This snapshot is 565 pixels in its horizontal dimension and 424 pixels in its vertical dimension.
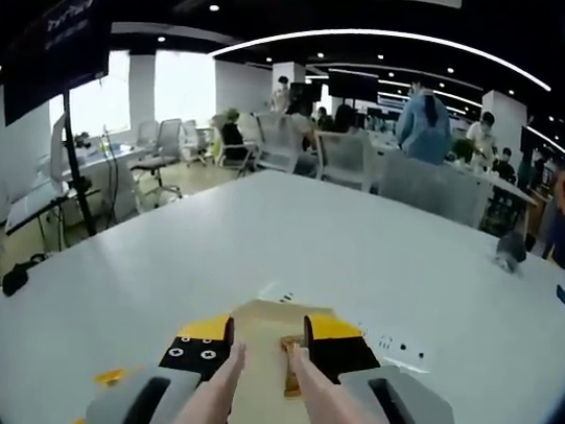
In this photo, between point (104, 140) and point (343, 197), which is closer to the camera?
point (343, 197)

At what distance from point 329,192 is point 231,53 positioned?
5.664 m

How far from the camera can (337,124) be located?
1.722m

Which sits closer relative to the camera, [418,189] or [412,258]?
[412,258]

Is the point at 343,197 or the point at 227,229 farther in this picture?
the point at 343,197

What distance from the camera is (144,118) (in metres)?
3.617

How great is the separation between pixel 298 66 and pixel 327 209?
585.8cm

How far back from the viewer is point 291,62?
4.822m

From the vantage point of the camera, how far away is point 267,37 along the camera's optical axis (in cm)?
328.6

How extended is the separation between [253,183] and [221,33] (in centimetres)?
427.5

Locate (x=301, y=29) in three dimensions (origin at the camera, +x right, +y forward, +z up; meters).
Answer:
(0.427, 3.233, 3.576)

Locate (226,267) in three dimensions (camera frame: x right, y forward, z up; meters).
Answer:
(-0.103, 0.388, -0.103)

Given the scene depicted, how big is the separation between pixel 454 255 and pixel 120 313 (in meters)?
0.725

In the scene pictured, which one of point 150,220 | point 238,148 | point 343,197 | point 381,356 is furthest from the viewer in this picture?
point 238,148

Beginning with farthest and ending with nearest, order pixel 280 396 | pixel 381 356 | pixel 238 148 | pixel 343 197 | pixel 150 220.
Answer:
pixel 238 148 → pixel 343 197 → pixel 150 220 → pixel 381 356 → pixel 280 396

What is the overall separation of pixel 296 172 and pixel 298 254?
1.534 meters

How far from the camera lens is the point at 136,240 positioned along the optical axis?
43.8cm

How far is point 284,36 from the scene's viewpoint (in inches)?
123.54

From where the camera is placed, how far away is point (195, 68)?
13.445 feet

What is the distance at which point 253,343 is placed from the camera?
0.243 m

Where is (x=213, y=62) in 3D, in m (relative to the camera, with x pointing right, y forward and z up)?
(-1.655, 4.375, 3.744)

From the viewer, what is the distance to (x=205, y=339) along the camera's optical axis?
0.073 m

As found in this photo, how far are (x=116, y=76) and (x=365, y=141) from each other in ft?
15.084
